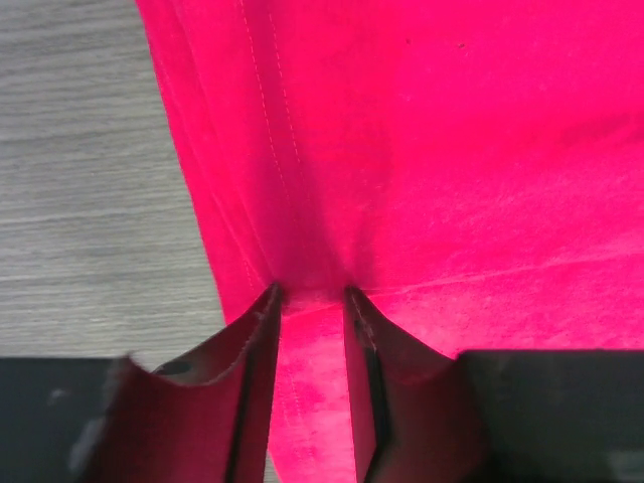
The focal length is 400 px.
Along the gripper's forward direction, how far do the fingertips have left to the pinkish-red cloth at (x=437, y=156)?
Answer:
Roughly 2.0 centimeters
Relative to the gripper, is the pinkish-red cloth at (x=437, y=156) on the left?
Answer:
No
